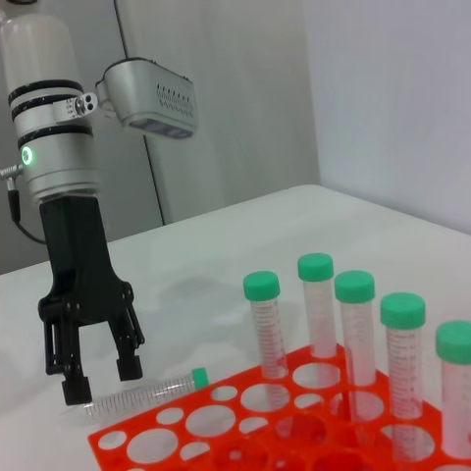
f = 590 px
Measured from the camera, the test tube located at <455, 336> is 0.264 m away.
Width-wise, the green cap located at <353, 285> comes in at 0.020 m.
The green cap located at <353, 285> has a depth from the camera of 0.325 m.
